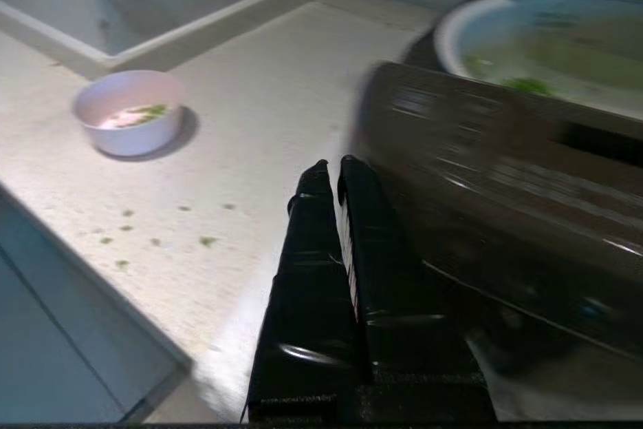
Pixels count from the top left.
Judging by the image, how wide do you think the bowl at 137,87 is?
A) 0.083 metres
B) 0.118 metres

B)

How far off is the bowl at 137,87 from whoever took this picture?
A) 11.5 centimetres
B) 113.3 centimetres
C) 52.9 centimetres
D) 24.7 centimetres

C)

